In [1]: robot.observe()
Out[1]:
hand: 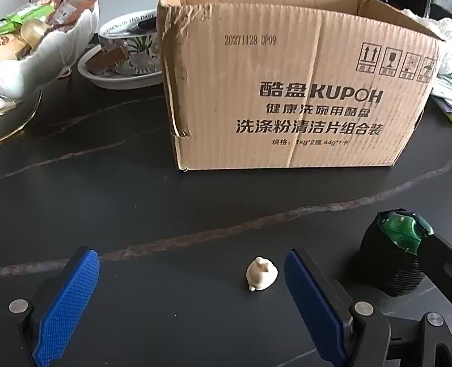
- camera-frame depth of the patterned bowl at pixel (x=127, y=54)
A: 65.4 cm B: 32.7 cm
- B
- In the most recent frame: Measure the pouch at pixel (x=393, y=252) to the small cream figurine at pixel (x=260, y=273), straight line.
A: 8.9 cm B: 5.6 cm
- A
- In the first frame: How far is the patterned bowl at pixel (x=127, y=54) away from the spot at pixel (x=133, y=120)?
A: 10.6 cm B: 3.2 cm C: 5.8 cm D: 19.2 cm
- A
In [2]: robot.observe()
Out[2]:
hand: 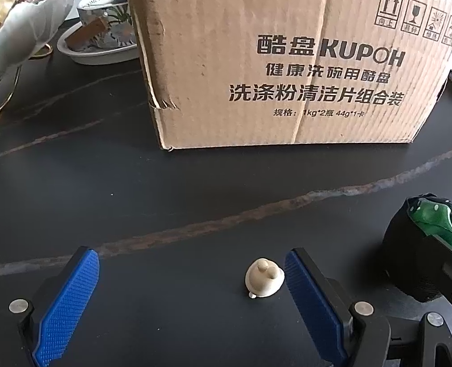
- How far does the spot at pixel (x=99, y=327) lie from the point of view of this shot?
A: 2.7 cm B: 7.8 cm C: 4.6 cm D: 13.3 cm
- D
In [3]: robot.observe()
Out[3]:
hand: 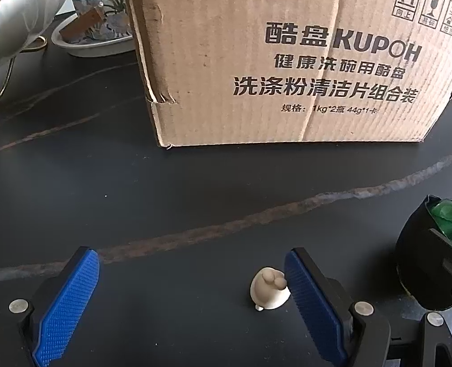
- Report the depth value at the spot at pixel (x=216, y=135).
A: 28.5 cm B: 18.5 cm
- B
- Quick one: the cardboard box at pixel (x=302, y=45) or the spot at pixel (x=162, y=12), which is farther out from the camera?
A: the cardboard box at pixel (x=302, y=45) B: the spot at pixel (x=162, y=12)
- A
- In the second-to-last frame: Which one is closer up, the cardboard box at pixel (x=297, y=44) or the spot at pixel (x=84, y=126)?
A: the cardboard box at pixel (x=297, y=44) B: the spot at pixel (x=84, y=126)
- A
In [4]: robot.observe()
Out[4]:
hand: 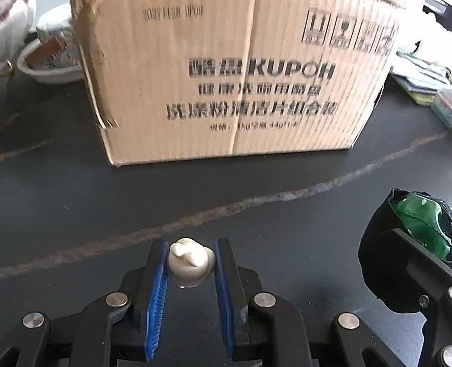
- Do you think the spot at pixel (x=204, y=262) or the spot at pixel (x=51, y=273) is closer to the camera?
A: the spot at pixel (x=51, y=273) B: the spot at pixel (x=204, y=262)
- B
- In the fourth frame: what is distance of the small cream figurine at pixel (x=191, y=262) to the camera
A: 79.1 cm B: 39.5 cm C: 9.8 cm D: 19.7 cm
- C
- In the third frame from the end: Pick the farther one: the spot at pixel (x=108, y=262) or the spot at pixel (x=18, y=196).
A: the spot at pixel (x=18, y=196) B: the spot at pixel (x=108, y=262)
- A
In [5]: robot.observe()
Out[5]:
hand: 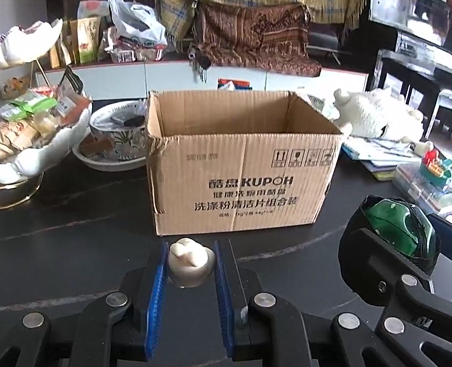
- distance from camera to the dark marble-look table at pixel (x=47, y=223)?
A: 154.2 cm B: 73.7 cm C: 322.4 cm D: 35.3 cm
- D
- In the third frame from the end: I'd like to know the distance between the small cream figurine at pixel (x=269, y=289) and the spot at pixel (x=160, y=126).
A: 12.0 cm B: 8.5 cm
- A
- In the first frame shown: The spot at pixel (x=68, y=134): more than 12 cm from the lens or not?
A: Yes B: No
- A
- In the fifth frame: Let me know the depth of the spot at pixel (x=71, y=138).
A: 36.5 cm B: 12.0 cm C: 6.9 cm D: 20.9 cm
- A
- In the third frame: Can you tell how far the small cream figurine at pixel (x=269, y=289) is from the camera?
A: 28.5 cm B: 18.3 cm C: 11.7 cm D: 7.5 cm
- C
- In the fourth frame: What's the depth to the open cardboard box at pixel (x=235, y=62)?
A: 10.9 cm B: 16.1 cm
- B
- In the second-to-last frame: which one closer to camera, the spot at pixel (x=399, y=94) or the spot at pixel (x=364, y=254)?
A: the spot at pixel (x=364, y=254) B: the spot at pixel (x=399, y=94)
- A
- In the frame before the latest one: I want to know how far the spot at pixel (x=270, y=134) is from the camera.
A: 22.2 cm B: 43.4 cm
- A
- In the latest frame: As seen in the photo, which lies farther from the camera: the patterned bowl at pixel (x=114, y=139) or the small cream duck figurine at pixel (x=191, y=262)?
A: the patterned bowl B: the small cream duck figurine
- A
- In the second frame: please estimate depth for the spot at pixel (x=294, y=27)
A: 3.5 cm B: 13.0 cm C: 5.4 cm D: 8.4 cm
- B
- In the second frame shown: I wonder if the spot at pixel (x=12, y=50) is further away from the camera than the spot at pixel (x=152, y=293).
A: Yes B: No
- A
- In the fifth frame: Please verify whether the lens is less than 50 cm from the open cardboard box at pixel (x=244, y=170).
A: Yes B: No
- A
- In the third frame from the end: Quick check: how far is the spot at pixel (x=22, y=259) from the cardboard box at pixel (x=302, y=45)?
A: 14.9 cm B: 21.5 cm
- B
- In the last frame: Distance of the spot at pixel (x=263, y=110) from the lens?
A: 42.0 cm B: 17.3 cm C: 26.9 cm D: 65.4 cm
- A
